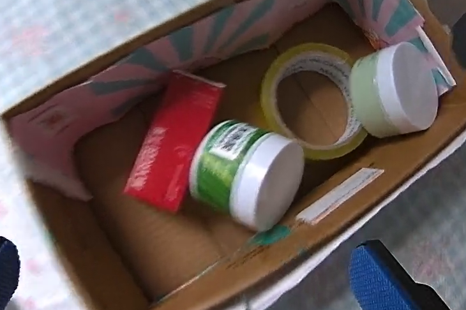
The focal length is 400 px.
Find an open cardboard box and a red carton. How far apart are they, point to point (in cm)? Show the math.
Open cardboard box: at (186, 244), depth ≈ 31.0 cm
Red carton: at (172, 148), depth ≈ 29.1 cm
Difference across the image ≈ 8.0 cm
Depth difference = 31.0 − 29.1 = 1.9 cm
Distance = √(difference across the image² + depth difference²) = √(8.0² + 1.9²) = 8.2 cm
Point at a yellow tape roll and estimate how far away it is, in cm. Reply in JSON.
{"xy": [313, 116], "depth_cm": 33.2}
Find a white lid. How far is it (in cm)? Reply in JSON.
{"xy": [396, 90], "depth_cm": 24.4}
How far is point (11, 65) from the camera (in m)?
0.356
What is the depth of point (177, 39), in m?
0.272
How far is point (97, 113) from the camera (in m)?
0.301
